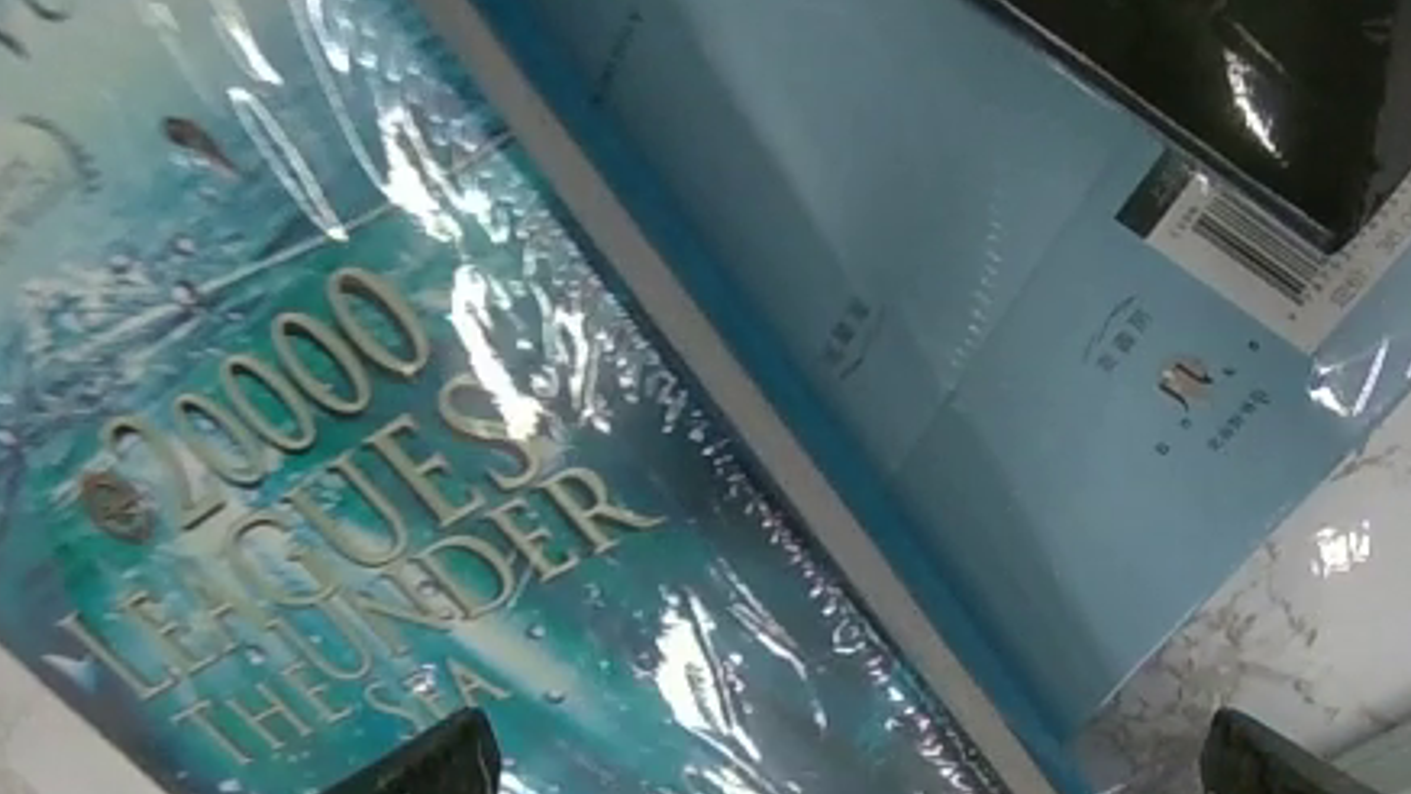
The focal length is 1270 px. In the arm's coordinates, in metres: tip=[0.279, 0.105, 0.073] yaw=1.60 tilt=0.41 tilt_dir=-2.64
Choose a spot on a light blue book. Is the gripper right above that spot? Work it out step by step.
Light blue book: at (1012, 317)
Going straight down, the gripper lands at: (876, 637)
Offset right in the picture ≈ 0.014 m
Offset up in the picture ≈ 0.032 m
Picture right, in the arm's axes = (cos(yaw), sin(yaw)) = (cos(1.60), sin(1.60)) = (-0.029, 1.000)
Picture up, in the arm's axes = (-sin(yaw), cos(yaw)) = (-1.000, -0.029)
Move = offset right × picture right + offset up × picture up = 0.014 × (-0.029, 1.000) + 0.032 × (-1.000, -0.029) = (-0.032, 0.013) m
Goal = tip + move = (0.279, 0.105) + (-0.032, 0.013) = (0.247, 0.118) m
Length of the move = √((-0.032)² + 0.013²) = 0.035 m
Lined up (within 0.02 m)? 0.035 ≥ 0.02, so no
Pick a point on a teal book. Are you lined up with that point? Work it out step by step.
Teal book: at (272, 379)
Going straight down, the gripper lands at: (876, 637)
Offset right in the picture ≈ -0.079 m
Offset up in the picture ≈ 0.032 m
Picture right, in the arm's axes = (cos(yaw), sin(yaw)) = (cos(1.60), sin(1.60)) = (-0.029, 1.000)
Picture up, in the arm's axes = (-sin(yaw), cos(yaw)) = (-1.000, -0.029)
Move = offset right × picture right + offset up × picture up = -0.079 × (-0.029, 1.000) + 0.032 × (-1.000, -0.029) = (-0.030, -0.080) m
Goal = tip + move = (0.279, 0.105) + (-0.030, -0.080) = (0.249, 0.025) m
Length of the move = √((-0.030)² + (-0.080)²) = 0.085 m
Lined up (within 0.02 m)? 0.085 ≥ 0.02, so no
